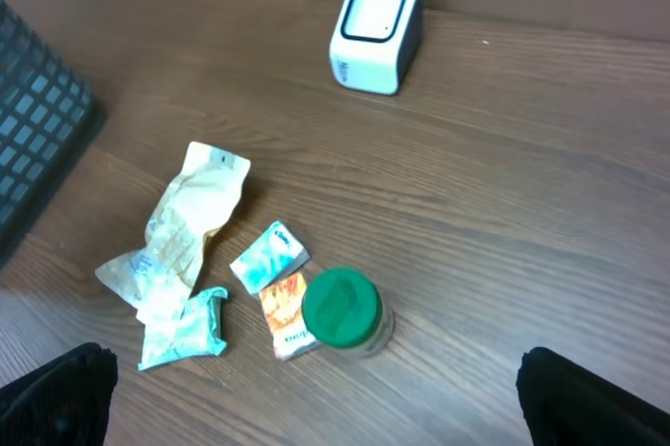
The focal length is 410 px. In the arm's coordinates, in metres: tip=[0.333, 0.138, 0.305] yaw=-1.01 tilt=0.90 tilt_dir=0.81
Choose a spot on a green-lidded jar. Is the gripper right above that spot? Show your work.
Green-lidded jar: at (346, 312)
Where the gripper would land: (427, 395)
Error right in the image ~ -0.054 m
Error up in the image ~ 0.061 m
Image right, in the arm's axes = (cos(yaw), sin(yaw)) = (cos(-1.01), sin(-1.01)) = (0.532, -0.847)
Image up, in the arm's axes = (-sin(yaw), cos(yaw)) = (0.847, 0.532)
Move = error right * image right + error up * image up = -0.054 * (0.532, -0.847) + 0.061 * (0.847, 0.532) = (0.023, 0.078) m
Target = tip + move = (0.333, 0.138) + (0.023, 0.078) = (0.356, 0.216) m
Distance to move = sqrt(0.023**2 + 0.078**2) = 0.081 m
Lined up (within 0.02 m)? 0.081 >= 0.02, so no
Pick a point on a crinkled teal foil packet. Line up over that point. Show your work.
Crinkled teal foil packet: at (180, 338)
Where the gripper would land: (427, 395)
Error right in the image ~ -0.256 m
Error up in the image ~ 0.055 m
Image right, in the arm's axes = (cos(yaw), sin(yaw)) = (cos(-1.01), sin(-1.01)) = (0.532, -0.847)
Image up, in the arm's axes = (-sin(yaw), cos(yaw)) = (0.847, 0.532)
Move = error right * image right + error up * image up = -0.256 * (0.532, -0.847) + 0.055 * (0.847, 0.532) = (-0.090, 0.246) m
Target = tip + move = (0.333, 0.138) + (-0.090, 0.246) = (0.243, 0.384) m
Distance to move = sqrt((-0.090)**2 + 0.246**2) = 0.262 m
Lined up before moving (within 0.02 m)? 0.262 >= 0.02, so no
